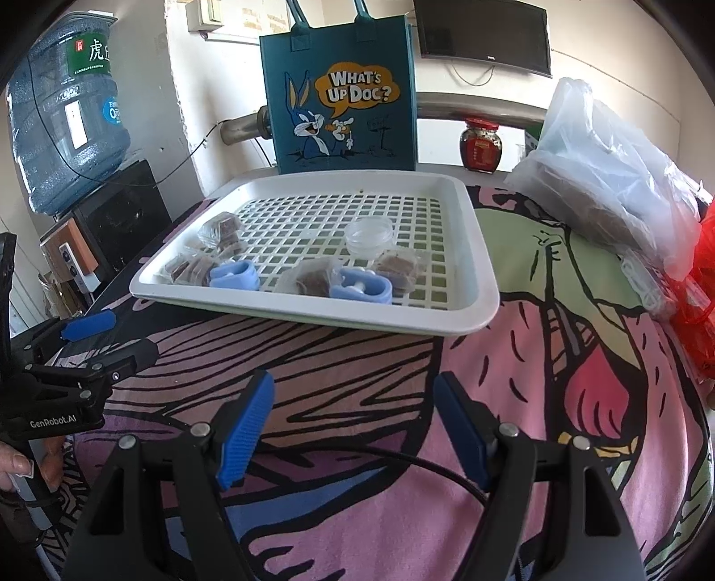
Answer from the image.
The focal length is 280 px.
[INFO] the teal cartoon tote bag located at column 340, row 94 depth (from camera): 36.7cm
[INFO] the red-lidded jar located at column 481, row 145 depth (from camera): 39.8cm
[INFO] the white slotted tray located at column 465, row 250 depth (from camera): 19.4cm
